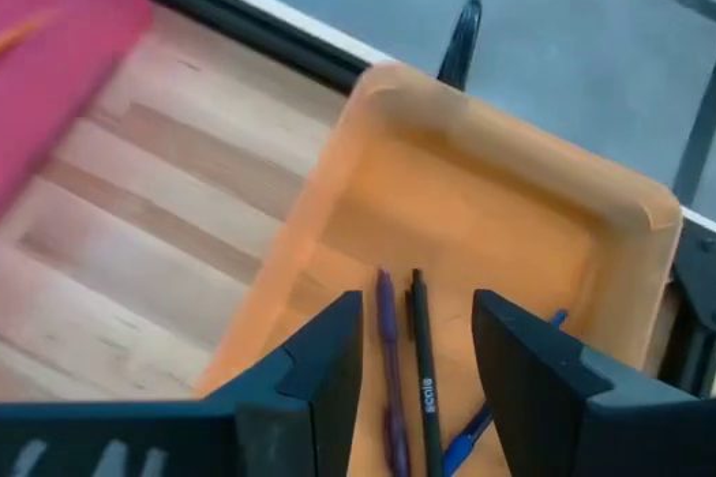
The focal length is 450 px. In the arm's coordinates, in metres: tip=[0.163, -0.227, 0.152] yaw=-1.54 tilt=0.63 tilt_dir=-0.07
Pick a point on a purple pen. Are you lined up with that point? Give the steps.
Purple pen: at (390, 355)
Spot straight below the gripper: (379, 336)
Error right in the image: about 0.007 m
Error up in the image: about -0.011 m
Image right, in the arm's axes = (cos(yaw), sin(yaw)) = (cos(-1.54), sin(-1.54)) = (0.031, -1.000)
Image up, in the arm's axes = (-sin(yaw), cos(yaw)) = (1.000, 0.031)
Move = error right * image right + error up * image up = 0.007 * (0.031, -1.000) + (-0.011) * (1.000, 0.031) = (-0.011, -0.007) m
New position = tip + move = (0.163, -0.227) + (-0.011, -0.007) = (0.152, -0.234) m
Length of the move = sqrt((-0.011)^2 + (-0.007)^2) = 0.013 m
Lined up (within 0.02 m)? 0.013 < 0.02, so yes
